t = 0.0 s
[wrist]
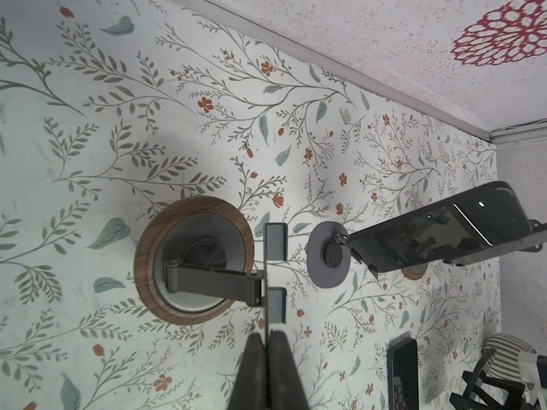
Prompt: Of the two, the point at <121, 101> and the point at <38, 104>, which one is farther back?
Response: the point at <121, 101>

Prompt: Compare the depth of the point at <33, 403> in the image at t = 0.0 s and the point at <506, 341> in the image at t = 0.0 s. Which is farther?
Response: the point at <506, 341> in the image at t = 0.0 s

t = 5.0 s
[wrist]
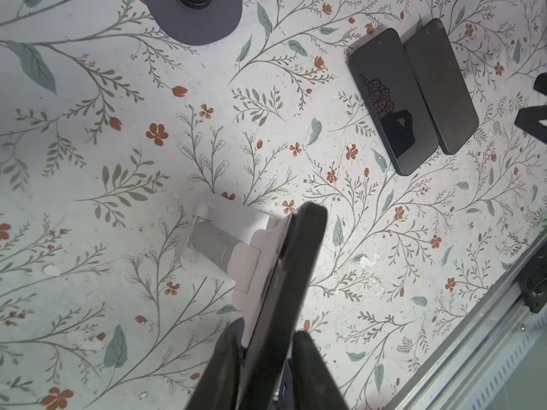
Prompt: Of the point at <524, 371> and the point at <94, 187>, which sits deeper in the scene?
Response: the point at <524, 371>

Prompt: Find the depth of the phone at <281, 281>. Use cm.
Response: roughly 8cm

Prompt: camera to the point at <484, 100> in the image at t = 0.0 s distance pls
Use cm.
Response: roughly 57cm

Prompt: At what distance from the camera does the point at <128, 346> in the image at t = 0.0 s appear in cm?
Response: roughly 23cm

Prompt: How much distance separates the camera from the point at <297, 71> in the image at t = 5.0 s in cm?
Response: roughly 26cm

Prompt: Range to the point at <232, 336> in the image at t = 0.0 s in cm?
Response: roughly 28cm

